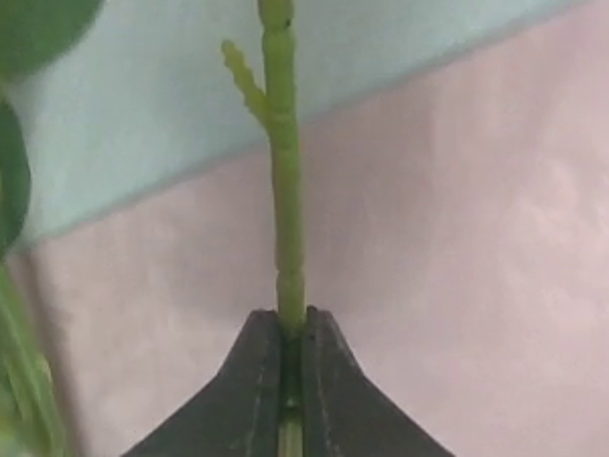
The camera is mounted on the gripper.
1. Camera distance of the point at column 455, row 352? Roughly is fine. Tell me briefly.
Looks like 17 centimetres.
2. Please report the distance between the lens and the point at column 171, row 228. Roughly is fine. Answer in a sentence.
I'd say 16 centimetres.
3. Work out how far the point at column 524, row 157 is from the camera's viewpoint. Roughly is fine. Tell me briefly.
Somewhere near 15 centimetres.
4. distance from the point at column 386, row 185 to the point at column 455, row 352? Roughly is fine. Answer in a sentence.
I get 4 centimetres.
5. The point at column 376, row 344 is how far from the camera? Roughly is fine. Tell me briefly.
16 centimetres.
